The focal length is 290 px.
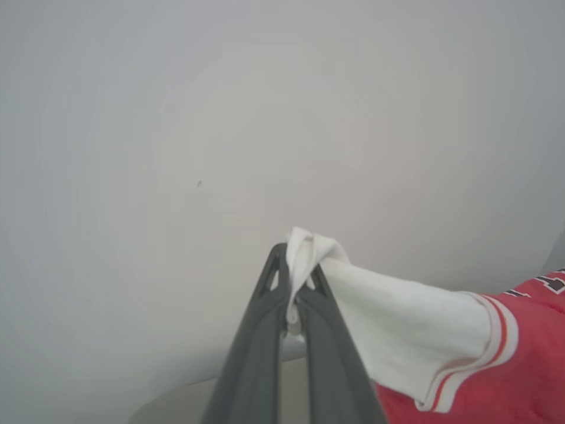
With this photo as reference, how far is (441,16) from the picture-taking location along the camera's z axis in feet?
1.129

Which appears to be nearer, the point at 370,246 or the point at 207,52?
the point at 207,52

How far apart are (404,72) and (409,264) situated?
1.147 feet

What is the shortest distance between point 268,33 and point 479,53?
291 mm

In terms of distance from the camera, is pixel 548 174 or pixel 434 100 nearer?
pixel 434 100

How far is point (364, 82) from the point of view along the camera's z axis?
1.206 feet

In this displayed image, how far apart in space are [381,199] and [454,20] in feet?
0.864

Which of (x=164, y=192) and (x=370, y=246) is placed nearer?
(x=164, y=192)

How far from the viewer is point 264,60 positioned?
339 mm

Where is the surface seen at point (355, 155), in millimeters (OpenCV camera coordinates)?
(108, -84, 418)

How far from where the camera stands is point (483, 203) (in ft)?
1.641

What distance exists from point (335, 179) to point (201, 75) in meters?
0.230

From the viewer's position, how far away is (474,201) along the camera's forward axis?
1.621 ft

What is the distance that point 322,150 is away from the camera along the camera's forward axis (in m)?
0.406

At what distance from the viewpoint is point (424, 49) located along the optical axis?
14.07 inches

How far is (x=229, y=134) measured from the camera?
37.9 centimetres

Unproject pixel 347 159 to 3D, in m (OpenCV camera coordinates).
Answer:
(0.096, -0.077, 0.419)

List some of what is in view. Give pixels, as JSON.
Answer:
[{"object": "garment", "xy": [410, 330]}]
